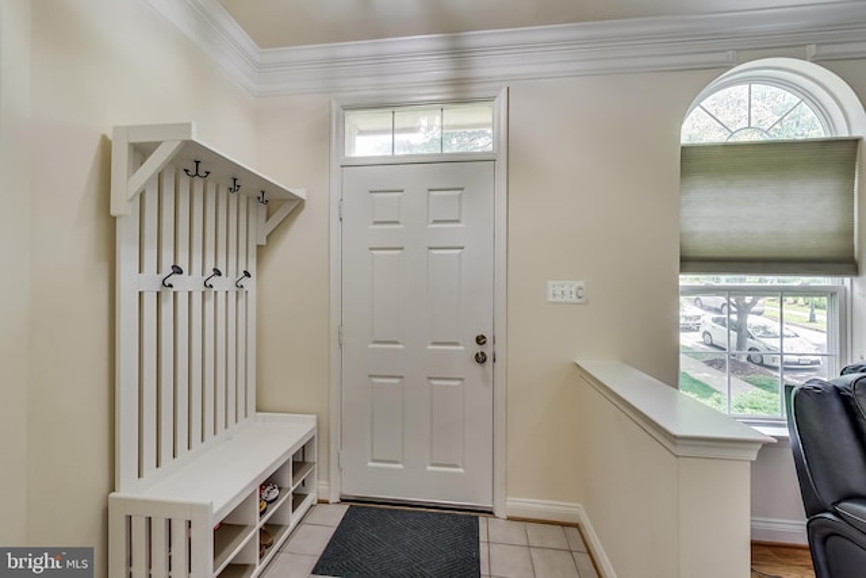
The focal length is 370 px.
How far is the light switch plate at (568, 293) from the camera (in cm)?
206.4
